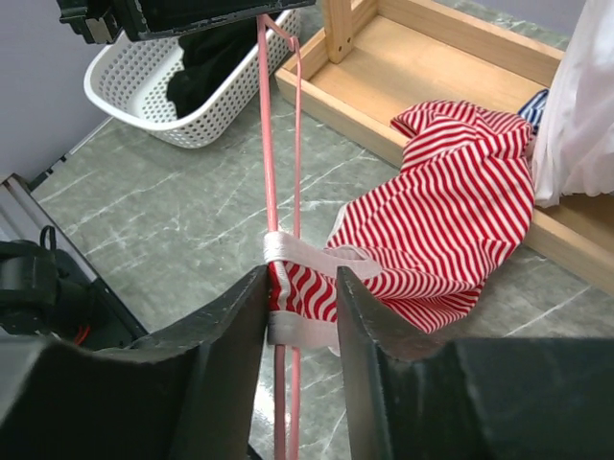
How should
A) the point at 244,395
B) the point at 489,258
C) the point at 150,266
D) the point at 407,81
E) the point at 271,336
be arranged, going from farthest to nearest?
the point at 407,81
the point at 150,266
the point at 489,258
the point at 271,336
the point at 244,395

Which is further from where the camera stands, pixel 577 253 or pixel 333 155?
pixel 333 155

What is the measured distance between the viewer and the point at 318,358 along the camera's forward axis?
1.413ft

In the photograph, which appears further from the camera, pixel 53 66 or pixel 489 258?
pixel 53 66

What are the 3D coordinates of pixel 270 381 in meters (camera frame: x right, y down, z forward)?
(-0.050, 0.176, 0.430)

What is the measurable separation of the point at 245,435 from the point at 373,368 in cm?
6.5

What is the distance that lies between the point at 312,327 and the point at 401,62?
0.53m

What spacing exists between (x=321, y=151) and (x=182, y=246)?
23.6cm

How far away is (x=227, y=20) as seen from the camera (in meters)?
0.17

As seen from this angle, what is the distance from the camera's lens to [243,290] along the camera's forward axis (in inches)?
4.46

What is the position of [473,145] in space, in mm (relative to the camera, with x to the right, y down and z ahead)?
(166, -87, 392)

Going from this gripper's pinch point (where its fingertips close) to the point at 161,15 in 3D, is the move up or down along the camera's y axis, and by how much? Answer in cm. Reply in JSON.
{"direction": "up", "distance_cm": 11.1}

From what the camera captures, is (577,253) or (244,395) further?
(577,253)

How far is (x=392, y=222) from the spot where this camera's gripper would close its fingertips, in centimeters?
29.9

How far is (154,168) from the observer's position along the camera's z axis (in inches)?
22.97

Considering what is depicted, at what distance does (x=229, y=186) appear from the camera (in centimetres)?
54.5

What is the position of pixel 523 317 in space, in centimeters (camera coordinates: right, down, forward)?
(23.0, 9.9, 41.2)

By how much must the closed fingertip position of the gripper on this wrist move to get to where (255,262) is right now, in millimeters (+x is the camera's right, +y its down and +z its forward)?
(-71, 26, 343)

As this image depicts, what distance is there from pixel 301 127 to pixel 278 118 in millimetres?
43

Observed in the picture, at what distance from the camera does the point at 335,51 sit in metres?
0.57

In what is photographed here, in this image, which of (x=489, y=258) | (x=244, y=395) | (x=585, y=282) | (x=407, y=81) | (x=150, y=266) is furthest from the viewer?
(x=407, y=81)

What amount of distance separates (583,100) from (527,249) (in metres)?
0.19

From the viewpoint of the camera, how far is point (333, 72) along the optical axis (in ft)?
1.94

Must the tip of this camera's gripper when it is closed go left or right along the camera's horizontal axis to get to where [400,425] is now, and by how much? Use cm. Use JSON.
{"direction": "right", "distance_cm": 1.8}

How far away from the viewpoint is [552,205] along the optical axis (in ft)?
1.33

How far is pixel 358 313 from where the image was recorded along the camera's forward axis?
95 mm
